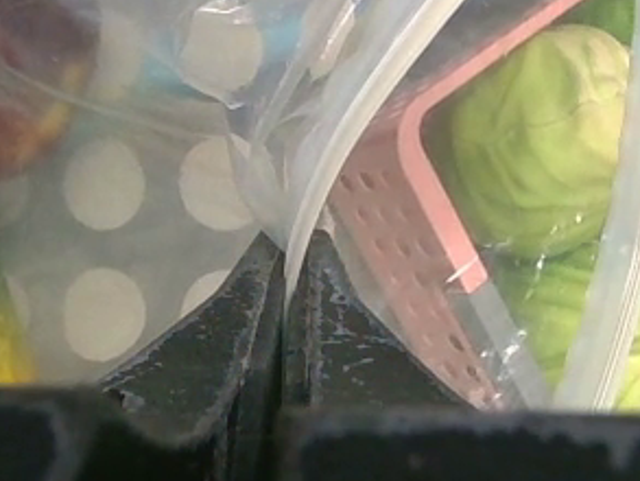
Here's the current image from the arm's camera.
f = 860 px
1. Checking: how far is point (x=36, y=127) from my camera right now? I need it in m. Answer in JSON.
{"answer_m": 0.276}
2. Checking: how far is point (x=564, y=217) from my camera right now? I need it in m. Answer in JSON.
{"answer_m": 0.306}
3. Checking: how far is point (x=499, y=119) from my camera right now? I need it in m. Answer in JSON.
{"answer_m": 0.305}
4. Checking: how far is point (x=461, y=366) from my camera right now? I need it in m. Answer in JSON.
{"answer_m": 0.323}
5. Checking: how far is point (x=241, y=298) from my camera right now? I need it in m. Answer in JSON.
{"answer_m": 0.109}
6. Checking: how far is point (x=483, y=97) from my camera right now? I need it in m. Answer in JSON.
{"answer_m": 0.308}
